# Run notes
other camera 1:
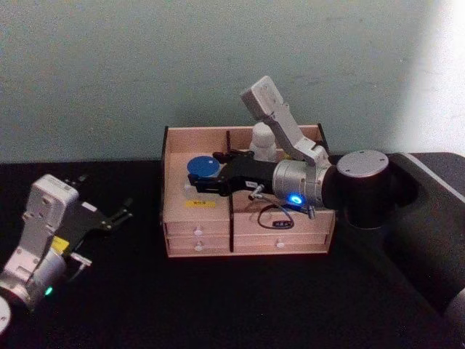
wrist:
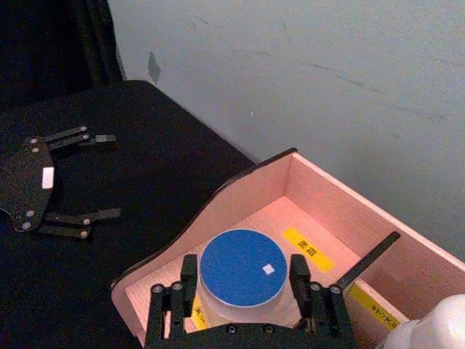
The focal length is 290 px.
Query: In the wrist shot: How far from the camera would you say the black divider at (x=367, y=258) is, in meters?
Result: 0.185
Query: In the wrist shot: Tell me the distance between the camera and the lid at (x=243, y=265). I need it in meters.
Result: 0.153
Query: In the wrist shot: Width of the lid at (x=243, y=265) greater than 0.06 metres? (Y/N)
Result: N
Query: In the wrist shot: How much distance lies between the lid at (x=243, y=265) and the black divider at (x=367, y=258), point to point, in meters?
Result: 0.089
